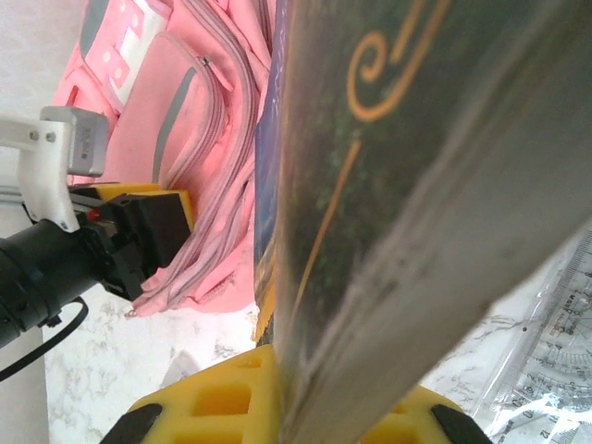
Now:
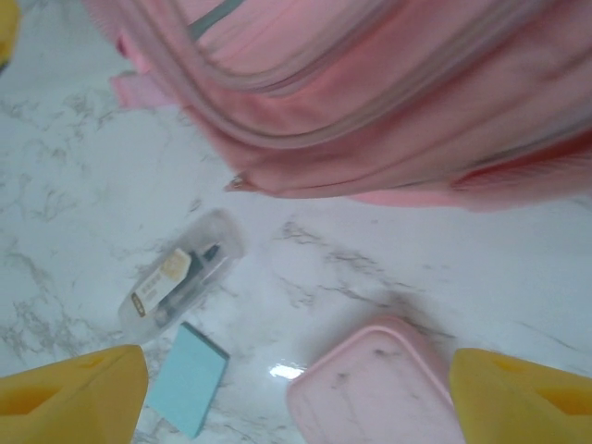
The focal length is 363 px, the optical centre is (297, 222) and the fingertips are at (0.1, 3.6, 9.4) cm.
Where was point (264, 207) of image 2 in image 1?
[202, 340]
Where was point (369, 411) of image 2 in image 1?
out of view
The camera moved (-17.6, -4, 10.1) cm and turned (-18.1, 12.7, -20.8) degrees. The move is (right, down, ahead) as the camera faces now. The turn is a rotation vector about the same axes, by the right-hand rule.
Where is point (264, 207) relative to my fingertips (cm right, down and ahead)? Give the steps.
In image 1: (202, 340)
Lens distortion: small
With the camera's turn undone = (202, 340) rotated by (18.1, -12.7, 20.8) degrees = (98, 170)
Shift in x = 98 - 264 = -166 px
Pixels from centre = 98 - 297 = -199 px
Depth = (focal length * move right - pixels from centre * move ahead) / shift = (363 * (-17.6) - (-199) * 10.1) / (-166) = (-6388.8 - (-2009.9)) / (-166) = -4378.9 / (-166) = 26.4 cm
Right of the camera = (x - centre x) * depth / focal length = (264 - 297) * 26.4 / 363 = -2.4 cm
Down from the camera = (y - centre y) * depth / focal length = (207 - 222) * 26.4 / 363 = -1.1 cm
From the fingertips = (right, down, depth) - fingertips = (-2.4, -1.1, 26.4) - (0.1, 3.6, 9.4) = (-2.5, -4.7, 17.0) cm
Would the fingertips close on that exact spot? no
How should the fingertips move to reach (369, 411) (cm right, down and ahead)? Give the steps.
In image 1: out of view, so can't triangulate
Depth ≈ 19.4 cm
Right of the camera = (x - centre x) * depth / focal length = (369 - 297) * 19.4 / 363 = 3.8 cm
Down from the camera = (y - centre y) * depth / focal length = (411 - 222) * 19.4 / 363 = 10.1 cm
From the fingertips = (right, down, depth) - fingertips = (3.8, 10.1, 19.4) - (0.1, 3.6, 9.4) = (3.7, 6.5, 10.0) cm
Would the fingertips close on that exact spot? no
